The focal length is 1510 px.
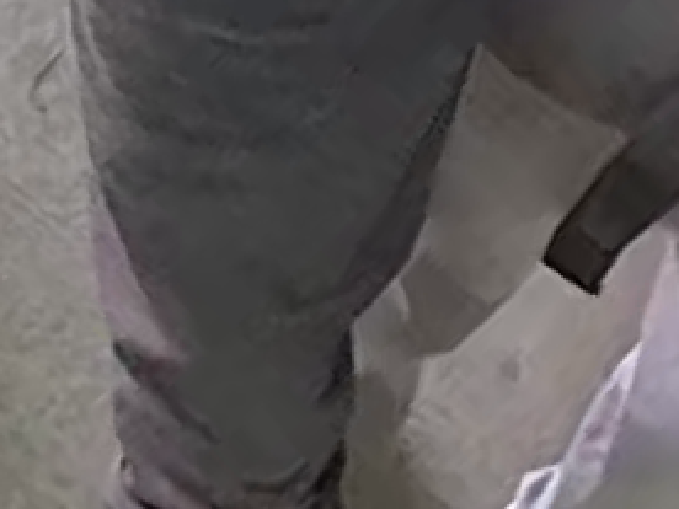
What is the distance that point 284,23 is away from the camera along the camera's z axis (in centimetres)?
33.9

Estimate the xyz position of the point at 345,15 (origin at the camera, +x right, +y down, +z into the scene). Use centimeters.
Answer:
(0.1, -5.4, 34.3)

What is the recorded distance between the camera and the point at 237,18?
0.335 meters

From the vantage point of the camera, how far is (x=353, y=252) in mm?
399

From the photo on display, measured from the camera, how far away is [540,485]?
1151mm

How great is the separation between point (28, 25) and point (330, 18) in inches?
37.94

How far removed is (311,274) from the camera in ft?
1.295

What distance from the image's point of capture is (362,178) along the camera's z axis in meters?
0.384

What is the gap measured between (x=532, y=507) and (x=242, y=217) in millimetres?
810

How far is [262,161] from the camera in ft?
1.196

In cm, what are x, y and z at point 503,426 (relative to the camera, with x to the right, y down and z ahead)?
(12.8, 13.5, 120.6)

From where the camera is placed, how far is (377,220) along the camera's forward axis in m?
0.398

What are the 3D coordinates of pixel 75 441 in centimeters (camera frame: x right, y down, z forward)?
(-20.5, 14.5, 115.7)

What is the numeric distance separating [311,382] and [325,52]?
112 mm

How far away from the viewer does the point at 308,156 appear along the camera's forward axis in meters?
0.366
